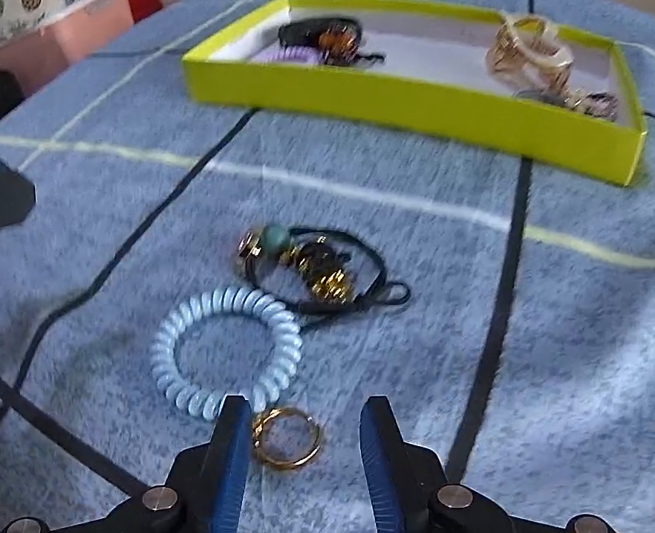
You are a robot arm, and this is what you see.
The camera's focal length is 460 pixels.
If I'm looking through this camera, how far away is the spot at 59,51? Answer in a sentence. The camera is 1.149m from the spot at 59,51.
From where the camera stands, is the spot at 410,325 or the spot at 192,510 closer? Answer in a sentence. It looks like the spot at 192,510 is nearer.
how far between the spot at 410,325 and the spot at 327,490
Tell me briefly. Looks like 0.065m.
